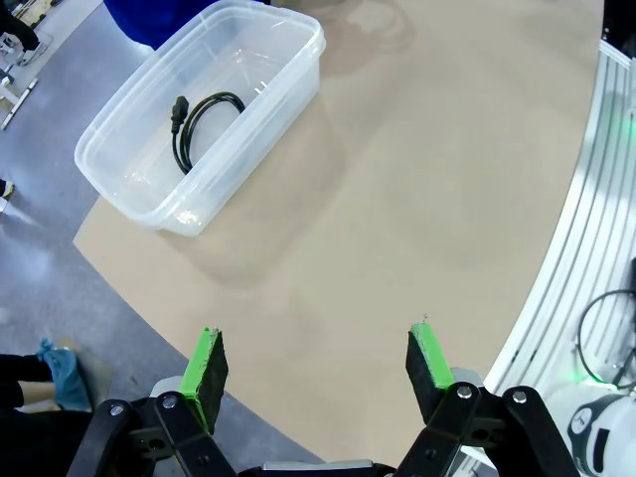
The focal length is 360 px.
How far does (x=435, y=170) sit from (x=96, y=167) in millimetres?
449

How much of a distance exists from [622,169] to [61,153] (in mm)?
2602

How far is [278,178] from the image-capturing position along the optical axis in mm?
467

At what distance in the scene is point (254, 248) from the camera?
44.4 centimetres

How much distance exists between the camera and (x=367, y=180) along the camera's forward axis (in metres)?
0.449

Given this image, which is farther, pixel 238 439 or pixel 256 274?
pixel 238 439

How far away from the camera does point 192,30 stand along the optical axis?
0.439 meters

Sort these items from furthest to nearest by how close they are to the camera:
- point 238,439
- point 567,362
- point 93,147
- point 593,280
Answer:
point 238,439
point 593,280
point 567,362
point 93,147

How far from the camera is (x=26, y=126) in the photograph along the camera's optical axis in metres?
1.994

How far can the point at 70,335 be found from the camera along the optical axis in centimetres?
143.7

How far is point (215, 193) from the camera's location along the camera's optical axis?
0.422 m

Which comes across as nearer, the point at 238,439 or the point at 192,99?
the point at 192,99

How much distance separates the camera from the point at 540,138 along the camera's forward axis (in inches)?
17.07

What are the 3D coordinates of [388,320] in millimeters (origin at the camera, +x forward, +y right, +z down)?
(399, 81, 86)

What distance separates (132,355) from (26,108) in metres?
2.333

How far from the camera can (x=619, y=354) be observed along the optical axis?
18.02 inches

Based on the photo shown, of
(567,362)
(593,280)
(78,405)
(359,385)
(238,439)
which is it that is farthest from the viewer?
(78,405)

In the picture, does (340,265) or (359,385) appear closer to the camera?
(359,385)

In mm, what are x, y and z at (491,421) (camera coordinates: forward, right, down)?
(90, 52, 53)

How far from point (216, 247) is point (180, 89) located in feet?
0.838

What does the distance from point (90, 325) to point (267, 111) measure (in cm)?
153.8

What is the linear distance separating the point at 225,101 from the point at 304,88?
136 mm

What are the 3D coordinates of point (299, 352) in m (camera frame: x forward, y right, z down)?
(0.402, -0.020, 0.123)
